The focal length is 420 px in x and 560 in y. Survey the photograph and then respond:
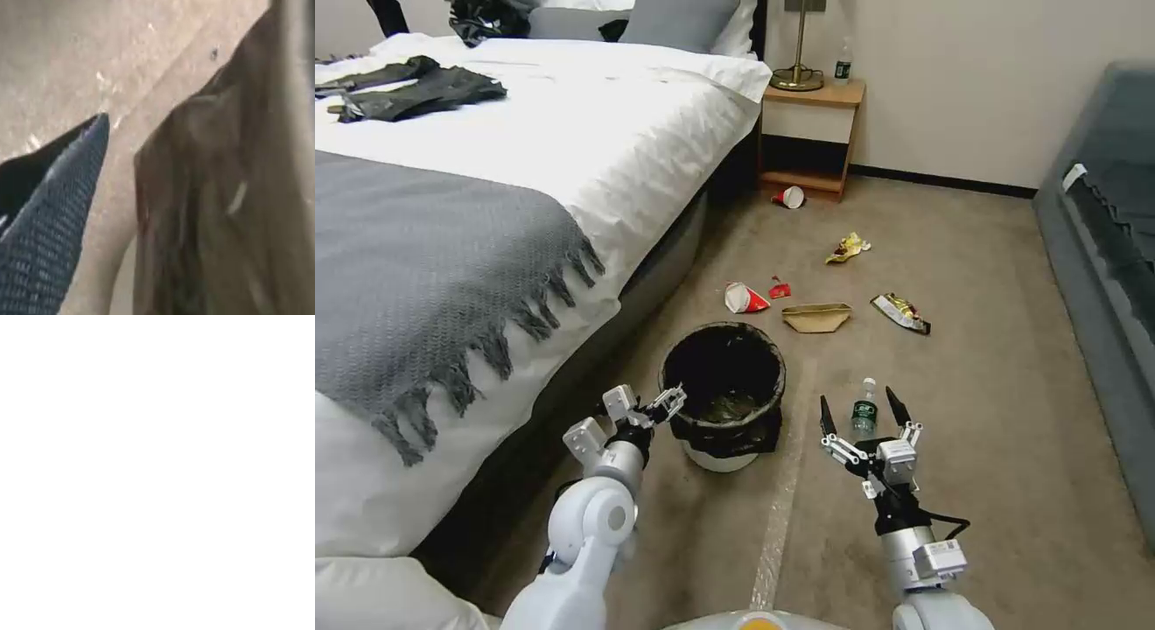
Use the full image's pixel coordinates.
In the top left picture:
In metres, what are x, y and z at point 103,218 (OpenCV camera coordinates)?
(-0.038, 0.033, 0.320)

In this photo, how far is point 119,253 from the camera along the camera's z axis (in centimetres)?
31.4

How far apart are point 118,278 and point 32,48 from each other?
0.486ft

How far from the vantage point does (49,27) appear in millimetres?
349

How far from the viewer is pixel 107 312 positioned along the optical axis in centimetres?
29.7

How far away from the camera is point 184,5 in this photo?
0.43 meters

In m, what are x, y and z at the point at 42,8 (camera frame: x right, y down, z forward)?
(-0.091, -0.092, 0.352)

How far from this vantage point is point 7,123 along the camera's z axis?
308 mm

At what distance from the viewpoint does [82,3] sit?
371mm

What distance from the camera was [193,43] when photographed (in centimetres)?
41.7

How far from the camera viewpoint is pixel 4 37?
0.33m

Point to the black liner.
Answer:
(224, 222)
